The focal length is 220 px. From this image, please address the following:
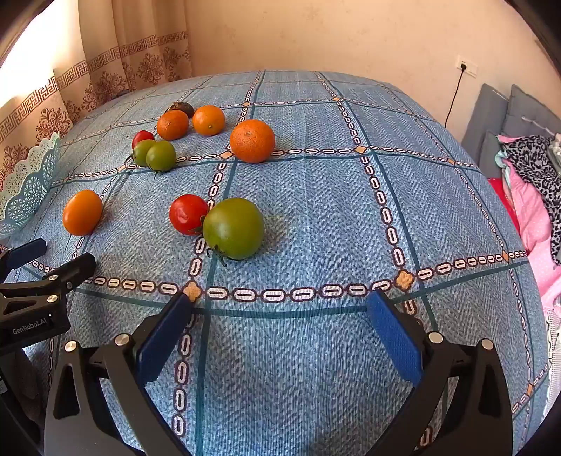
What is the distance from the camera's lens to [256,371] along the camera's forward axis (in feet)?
0.293

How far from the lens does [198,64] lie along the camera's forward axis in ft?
2.727

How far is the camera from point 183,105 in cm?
23.7

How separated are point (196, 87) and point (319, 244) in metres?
0.406

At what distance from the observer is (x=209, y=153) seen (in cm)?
19.2

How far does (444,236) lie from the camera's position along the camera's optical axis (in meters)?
0.123

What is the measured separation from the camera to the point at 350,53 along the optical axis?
0.748 m

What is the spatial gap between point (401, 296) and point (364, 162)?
119 millimetres

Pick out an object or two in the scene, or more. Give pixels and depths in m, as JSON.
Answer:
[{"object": "dimpled mandarin", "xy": [251, 141], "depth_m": 0.160}, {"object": "red tomato", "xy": [188, 214], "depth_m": 0.124}]

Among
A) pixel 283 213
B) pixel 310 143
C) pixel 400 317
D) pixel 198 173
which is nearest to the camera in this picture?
pixel 400 317

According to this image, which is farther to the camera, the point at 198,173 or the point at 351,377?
the point at 198,173

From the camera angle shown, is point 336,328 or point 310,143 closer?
point 336,328

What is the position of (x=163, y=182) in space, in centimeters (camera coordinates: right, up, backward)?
(-10.0, 4.2, -16.7)

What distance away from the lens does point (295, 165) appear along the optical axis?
17.5cm

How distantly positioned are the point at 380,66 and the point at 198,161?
1.142m

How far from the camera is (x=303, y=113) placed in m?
0.236

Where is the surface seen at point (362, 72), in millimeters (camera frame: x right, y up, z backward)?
(430, 809, -821)

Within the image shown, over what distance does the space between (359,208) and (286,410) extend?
133 mm
